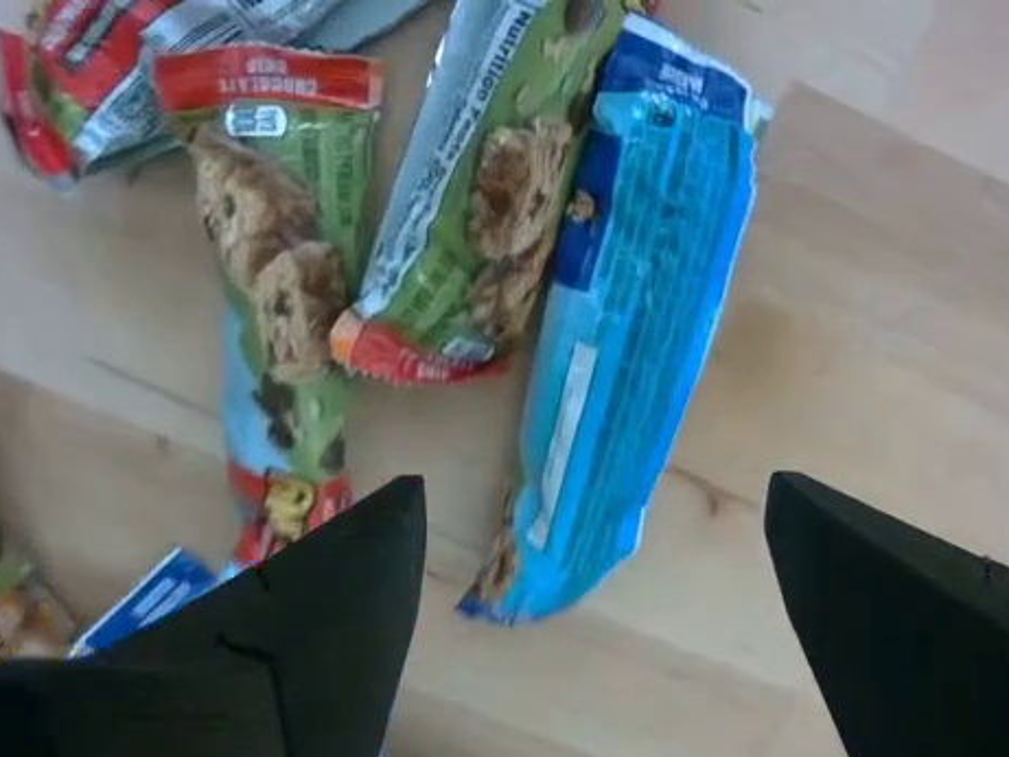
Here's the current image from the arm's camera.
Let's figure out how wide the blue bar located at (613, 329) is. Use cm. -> 3.4
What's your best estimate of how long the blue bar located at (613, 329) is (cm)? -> 12.1
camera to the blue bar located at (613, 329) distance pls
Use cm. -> 13.9
